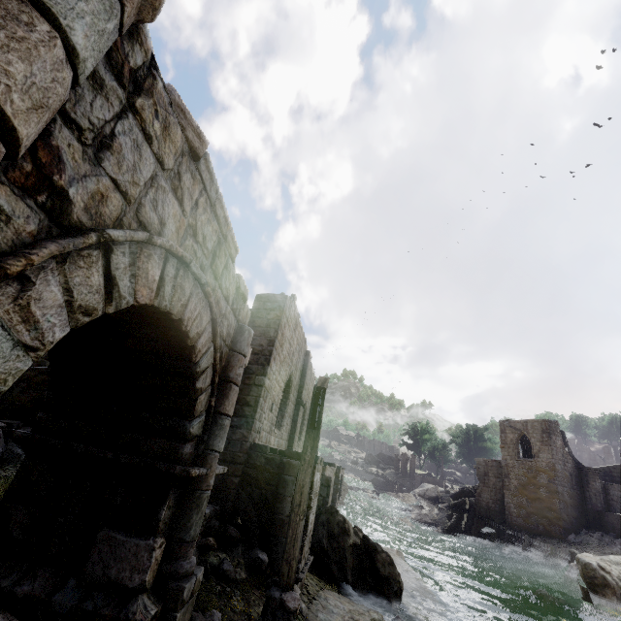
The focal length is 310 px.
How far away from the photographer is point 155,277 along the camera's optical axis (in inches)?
132

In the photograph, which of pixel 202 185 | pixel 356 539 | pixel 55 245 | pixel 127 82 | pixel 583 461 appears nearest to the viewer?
pixel 55 245

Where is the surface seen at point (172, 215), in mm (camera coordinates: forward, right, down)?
(3529, -1572, -1075)

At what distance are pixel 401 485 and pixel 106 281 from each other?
6893 centimetres

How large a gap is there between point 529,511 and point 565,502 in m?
3.66

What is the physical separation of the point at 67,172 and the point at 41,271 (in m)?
0.72

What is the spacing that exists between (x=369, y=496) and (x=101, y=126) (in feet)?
171

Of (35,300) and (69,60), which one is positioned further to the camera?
(35,300)

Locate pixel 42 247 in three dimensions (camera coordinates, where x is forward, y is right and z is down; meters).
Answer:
(1.97, -1.70, -0.40)

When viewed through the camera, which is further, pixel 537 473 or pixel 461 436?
pixel 461 436

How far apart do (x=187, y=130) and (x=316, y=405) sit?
5.02 m

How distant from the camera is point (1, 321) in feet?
6.10

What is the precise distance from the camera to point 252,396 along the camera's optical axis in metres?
10.5

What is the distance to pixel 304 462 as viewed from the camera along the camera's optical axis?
20.5 ft

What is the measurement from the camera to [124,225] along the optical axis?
2.81 metres

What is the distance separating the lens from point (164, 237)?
3.45 metres

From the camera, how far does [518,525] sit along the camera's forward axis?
3366 centimetres

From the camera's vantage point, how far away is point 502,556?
1091 inches

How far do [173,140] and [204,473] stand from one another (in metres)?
5.04

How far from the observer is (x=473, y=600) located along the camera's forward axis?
17250 mm

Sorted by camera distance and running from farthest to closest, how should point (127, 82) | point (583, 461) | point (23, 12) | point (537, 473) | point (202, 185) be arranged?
point (583, 461) > point (537, 473) > point (202, 185) > point (127, 82) > point (23, 12)

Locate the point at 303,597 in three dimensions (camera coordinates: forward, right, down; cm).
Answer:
(916, -21, 846)

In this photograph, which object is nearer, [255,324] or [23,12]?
[23,12]
